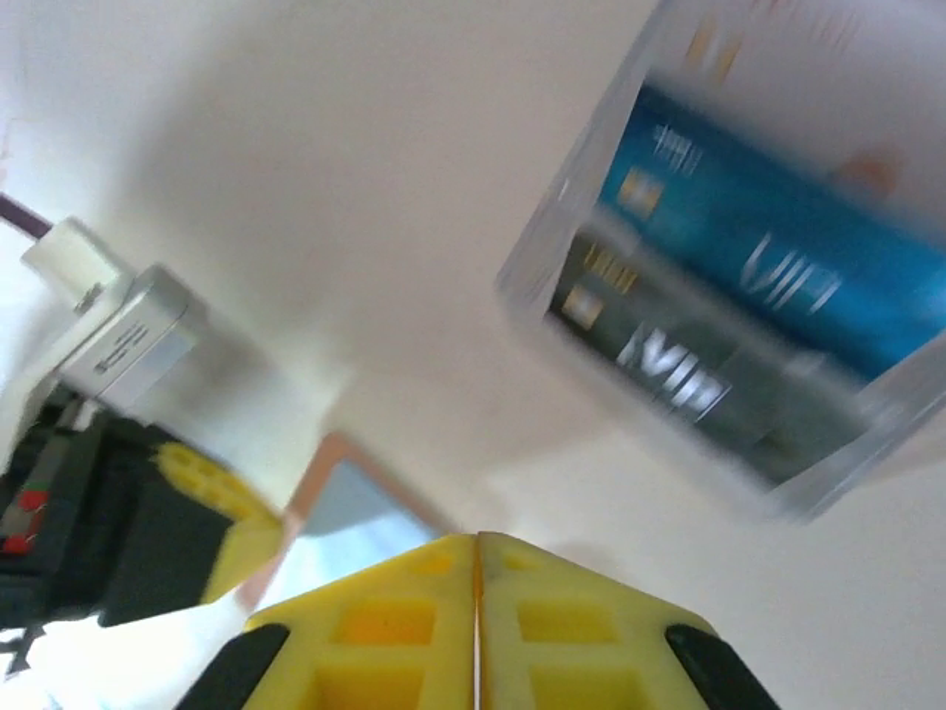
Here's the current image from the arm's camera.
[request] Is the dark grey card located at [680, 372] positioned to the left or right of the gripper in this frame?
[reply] right
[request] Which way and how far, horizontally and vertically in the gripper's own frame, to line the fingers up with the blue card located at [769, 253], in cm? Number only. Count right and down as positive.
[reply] 7.1, -3.1
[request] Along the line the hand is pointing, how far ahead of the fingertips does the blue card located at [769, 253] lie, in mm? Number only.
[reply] 69
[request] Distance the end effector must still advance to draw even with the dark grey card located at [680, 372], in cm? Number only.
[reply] 7.7
